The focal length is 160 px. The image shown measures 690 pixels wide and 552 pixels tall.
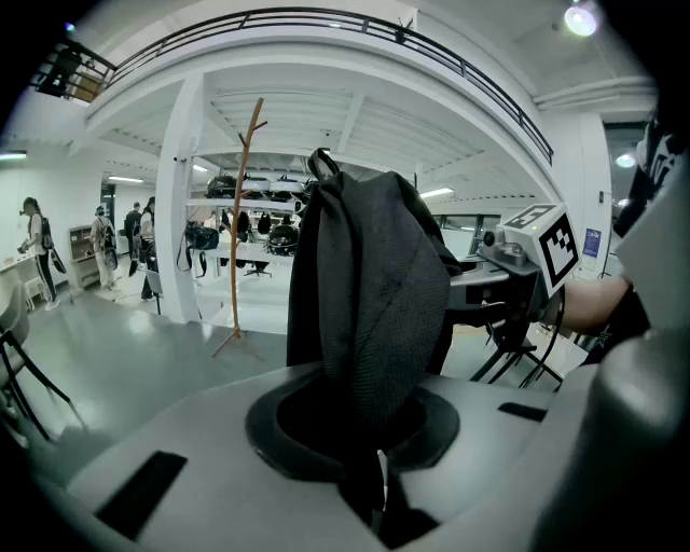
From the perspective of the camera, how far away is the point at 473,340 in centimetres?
172.6

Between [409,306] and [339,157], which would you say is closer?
[409,306]

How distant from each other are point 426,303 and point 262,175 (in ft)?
6.903

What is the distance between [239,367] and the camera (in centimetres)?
99.3

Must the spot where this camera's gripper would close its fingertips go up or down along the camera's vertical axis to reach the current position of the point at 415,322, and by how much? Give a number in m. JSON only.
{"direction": "up", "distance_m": 0.030}

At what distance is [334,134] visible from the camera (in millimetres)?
2181

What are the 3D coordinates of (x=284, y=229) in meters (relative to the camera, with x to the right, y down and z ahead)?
(-0.561, -0.429, 1.405)

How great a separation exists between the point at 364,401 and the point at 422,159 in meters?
3.604

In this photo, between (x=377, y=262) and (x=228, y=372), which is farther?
(x=228, y=372)

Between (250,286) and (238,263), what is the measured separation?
0.397m

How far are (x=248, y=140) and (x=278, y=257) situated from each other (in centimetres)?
86.4

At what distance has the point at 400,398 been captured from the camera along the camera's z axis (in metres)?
0.066

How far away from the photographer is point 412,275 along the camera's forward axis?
0.081 metres

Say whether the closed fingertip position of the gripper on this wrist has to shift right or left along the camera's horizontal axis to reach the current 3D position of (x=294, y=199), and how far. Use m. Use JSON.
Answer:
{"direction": "left", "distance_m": 0.417}

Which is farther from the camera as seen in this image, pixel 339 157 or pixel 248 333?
pixel 248 333

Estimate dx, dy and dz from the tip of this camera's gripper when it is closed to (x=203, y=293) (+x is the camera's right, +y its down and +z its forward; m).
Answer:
(-1.378, 0.119, 1.163)

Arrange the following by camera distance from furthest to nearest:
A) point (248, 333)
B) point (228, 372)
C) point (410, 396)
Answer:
point (248, 333) → point (228, 372) → point (410, 396)

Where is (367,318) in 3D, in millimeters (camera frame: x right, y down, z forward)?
(11, 22, 80)

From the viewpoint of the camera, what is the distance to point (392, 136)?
6.646 feet

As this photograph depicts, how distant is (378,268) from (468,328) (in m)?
2.715

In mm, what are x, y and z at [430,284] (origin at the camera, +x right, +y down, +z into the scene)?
(44, 4, 79)

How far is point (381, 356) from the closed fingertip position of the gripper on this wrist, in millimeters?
42

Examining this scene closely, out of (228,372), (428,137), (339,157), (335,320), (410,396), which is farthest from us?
(428,137)

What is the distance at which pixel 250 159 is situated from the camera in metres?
1.163

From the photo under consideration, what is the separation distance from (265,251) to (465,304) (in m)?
1.466

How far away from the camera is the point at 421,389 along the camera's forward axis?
0.065 meters

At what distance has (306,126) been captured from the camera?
2.001 meters
